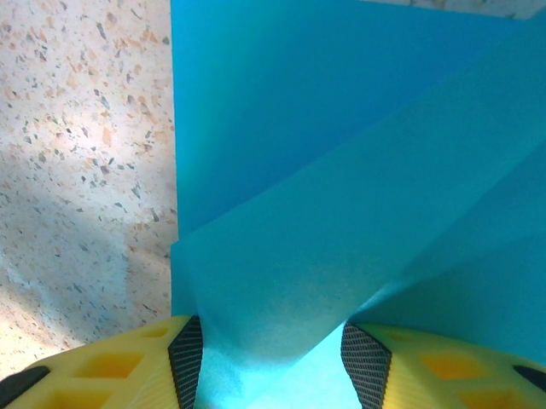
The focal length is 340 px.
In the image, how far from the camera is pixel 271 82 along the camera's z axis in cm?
6.8

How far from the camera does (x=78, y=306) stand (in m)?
0.147

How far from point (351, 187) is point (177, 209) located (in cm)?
5.2

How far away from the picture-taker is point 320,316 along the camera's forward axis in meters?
0.087

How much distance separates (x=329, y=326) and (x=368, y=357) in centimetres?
1.2

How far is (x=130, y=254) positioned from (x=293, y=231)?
0.217 feet

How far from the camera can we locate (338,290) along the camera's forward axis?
0.082 m

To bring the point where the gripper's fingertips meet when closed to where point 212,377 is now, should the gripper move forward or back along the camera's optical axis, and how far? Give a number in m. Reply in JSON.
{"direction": "forward", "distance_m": 0.025}

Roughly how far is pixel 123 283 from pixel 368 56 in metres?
0.112

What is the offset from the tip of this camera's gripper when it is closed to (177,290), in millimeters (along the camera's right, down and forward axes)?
(-32, -8, 13)

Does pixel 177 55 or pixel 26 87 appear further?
pixel 26 87

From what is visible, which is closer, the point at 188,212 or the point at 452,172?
the point at 452,172

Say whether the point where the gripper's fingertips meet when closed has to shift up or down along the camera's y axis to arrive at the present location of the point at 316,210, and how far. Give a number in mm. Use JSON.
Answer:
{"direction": "up", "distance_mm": 34}

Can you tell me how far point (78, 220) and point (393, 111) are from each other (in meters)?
0.110

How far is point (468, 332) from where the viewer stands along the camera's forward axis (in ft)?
0.243

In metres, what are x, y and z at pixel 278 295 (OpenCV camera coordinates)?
(0.001, 0.023, 0.088)

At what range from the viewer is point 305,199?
74mm

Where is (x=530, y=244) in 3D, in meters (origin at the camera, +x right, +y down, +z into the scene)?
(0.048, 0.007, 0.062)

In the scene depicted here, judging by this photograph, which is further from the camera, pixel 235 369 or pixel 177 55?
pixel 235 369

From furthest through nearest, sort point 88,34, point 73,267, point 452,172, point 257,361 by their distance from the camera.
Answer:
1. point 73,267
2. point 257,361
3. point 88,34
4. point 452,172

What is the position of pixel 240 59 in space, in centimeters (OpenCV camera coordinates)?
(-0.7, -3.1, 6.8)

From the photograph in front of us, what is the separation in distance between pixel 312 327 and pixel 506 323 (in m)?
0.044

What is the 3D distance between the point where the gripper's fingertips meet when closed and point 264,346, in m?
0.010

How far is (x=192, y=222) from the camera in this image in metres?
0.093

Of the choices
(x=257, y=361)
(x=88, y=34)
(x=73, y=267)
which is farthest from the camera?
(x=73, y=267)

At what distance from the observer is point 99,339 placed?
0.500 ft

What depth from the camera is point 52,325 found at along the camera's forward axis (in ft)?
0.547
